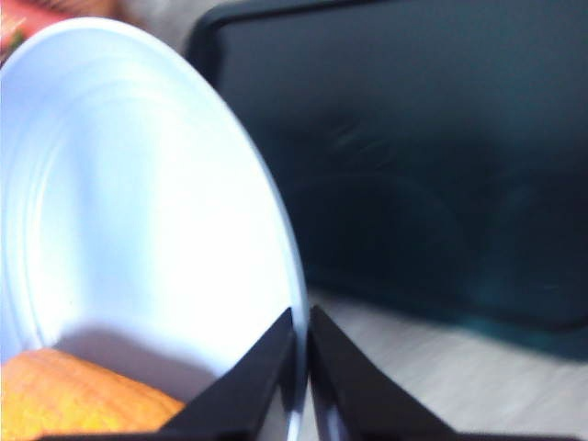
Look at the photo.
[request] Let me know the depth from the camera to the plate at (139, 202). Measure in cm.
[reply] 15.7 centimetres
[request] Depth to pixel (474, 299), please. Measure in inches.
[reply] 7.0 inches
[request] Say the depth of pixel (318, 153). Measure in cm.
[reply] 23.1 centimetres
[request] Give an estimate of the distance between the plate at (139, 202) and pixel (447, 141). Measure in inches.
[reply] 5.4 inches
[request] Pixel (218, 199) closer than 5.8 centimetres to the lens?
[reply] no
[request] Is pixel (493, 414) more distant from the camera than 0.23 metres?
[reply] no
